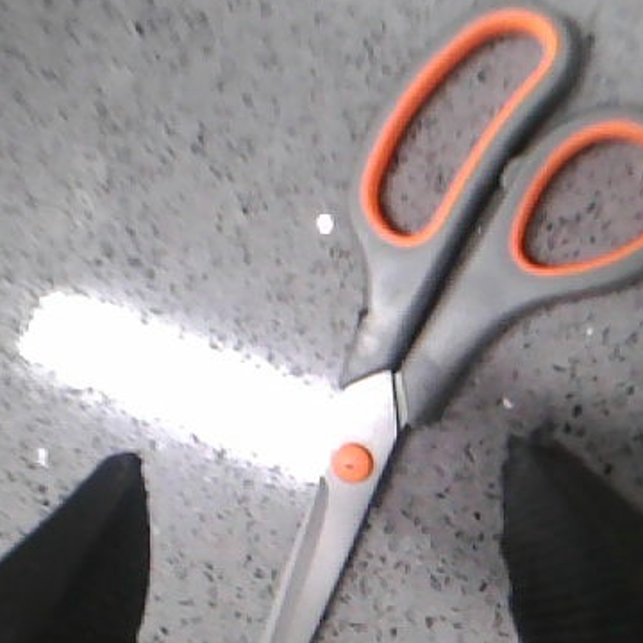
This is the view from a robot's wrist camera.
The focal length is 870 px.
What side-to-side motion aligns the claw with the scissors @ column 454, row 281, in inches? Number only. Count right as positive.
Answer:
1.2
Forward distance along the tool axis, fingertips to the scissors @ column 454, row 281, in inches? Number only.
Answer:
3.8
